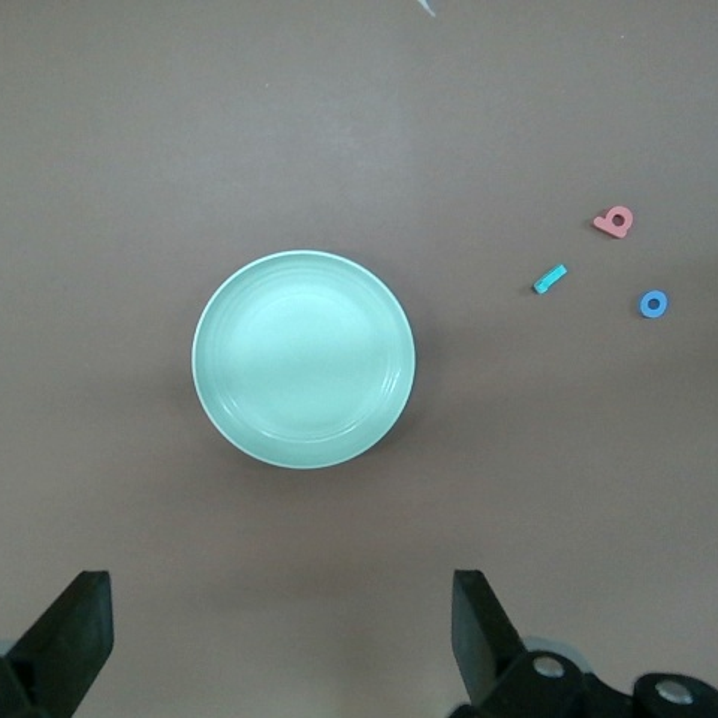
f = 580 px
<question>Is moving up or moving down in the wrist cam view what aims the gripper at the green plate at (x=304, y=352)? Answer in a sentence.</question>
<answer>Camera frame says up.</answer>
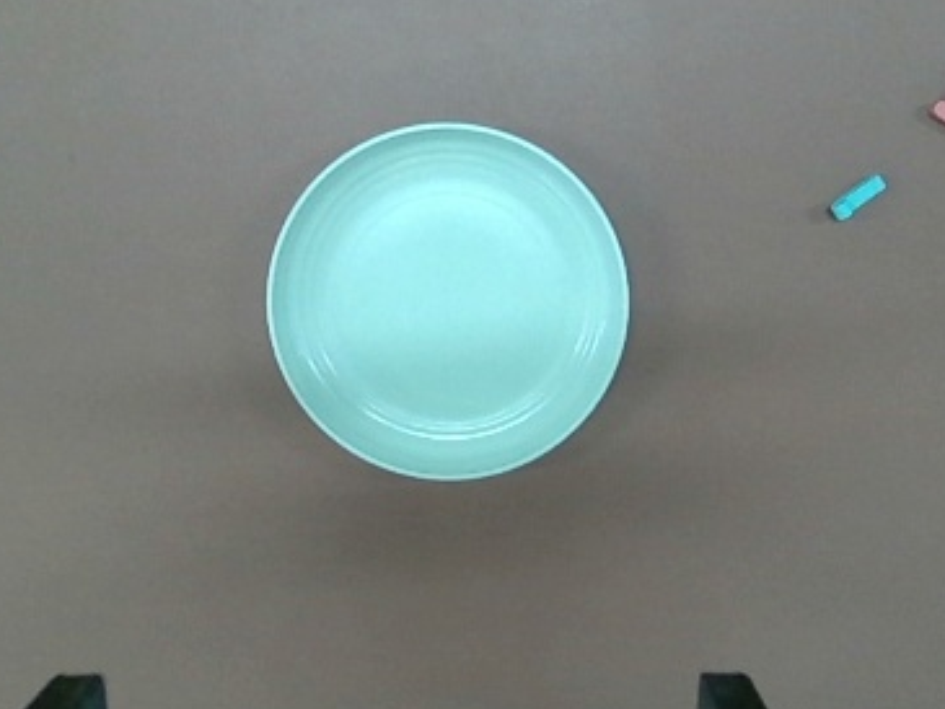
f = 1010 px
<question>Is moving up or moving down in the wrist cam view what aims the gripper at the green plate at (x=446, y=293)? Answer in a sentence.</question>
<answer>Camera frame says up.</answer>
